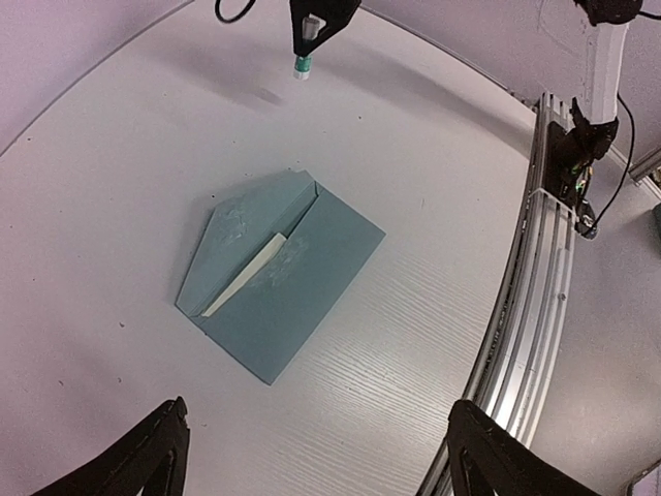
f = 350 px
- the letter left-right offset (cm; positive means left): +8.3
- depth of the letter (cm): 37.0
